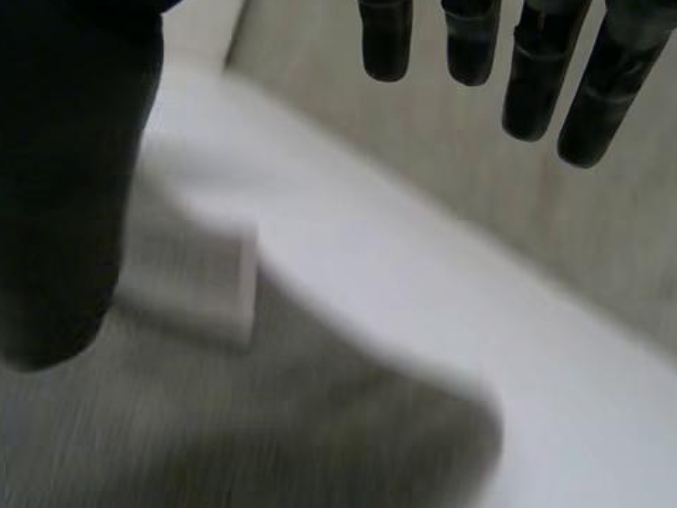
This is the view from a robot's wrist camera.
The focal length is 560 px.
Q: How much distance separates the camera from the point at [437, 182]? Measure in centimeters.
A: 76.8cm
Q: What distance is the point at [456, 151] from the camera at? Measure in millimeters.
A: 749mm
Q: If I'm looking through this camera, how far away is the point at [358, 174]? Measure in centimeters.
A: 77.6cm
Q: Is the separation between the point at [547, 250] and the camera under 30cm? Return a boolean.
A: false
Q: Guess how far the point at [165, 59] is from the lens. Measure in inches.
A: 35.2in
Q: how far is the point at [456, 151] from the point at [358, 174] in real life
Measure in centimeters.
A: 13.5cm
